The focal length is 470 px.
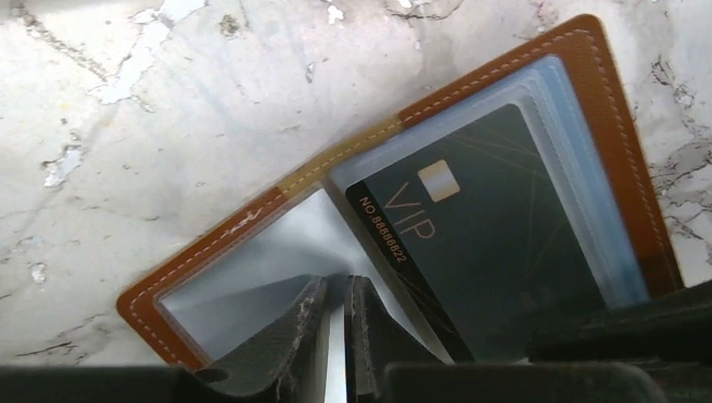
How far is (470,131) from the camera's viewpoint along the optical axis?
148 mm

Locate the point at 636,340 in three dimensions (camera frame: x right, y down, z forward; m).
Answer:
(0.077, 0.038, 0.125)

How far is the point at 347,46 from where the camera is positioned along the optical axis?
0.144 m

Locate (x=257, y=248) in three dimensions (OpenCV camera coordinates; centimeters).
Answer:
(-3.0, 1.5, 14.5)

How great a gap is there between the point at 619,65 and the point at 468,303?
10.8 cm

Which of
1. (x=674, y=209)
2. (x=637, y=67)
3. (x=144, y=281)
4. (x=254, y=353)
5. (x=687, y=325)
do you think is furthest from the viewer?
(x=674, y=209)

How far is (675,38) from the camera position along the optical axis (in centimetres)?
18.5

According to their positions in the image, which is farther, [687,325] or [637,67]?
[637,67]

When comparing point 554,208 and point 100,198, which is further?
point 554,208

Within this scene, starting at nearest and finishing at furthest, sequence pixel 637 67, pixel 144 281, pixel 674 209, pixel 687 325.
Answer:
1. pixel 687 325
2. pixel 144 281
3. pixel 637 67
4. pixel 674 209

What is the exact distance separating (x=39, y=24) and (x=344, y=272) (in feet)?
0.350

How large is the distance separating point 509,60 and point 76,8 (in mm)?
124

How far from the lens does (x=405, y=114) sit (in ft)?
0.502

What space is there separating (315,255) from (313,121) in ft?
0.139

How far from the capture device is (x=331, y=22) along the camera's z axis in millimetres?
142

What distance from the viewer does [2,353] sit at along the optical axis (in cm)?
12.8

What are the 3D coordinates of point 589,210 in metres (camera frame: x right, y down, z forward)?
(0.076, 0.003, 0.151)

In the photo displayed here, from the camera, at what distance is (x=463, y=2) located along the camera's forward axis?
0.154 m

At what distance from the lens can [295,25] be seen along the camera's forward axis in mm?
138

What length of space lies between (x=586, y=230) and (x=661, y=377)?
2.20 inches

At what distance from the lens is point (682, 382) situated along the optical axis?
100mm

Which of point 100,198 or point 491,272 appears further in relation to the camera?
point 491,272
